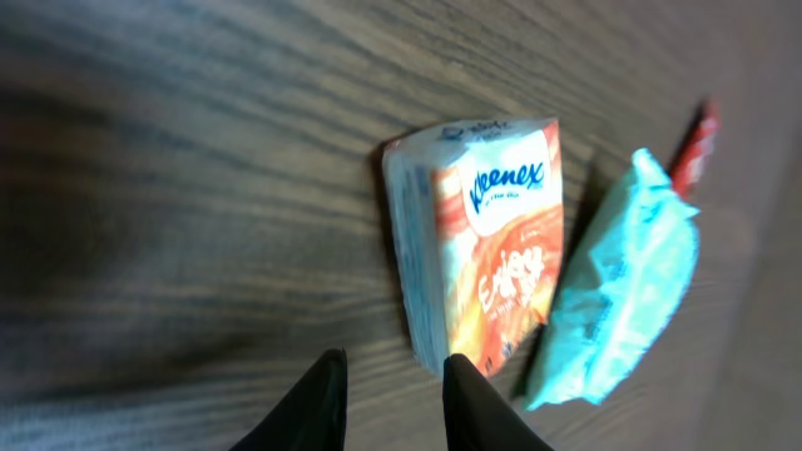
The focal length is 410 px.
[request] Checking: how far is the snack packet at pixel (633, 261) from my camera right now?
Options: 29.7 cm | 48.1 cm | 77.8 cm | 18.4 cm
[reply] 18.4 cm
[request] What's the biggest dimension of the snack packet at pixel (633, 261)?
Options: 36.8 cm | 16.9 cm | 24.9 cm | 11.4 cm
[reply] 11.4 cm
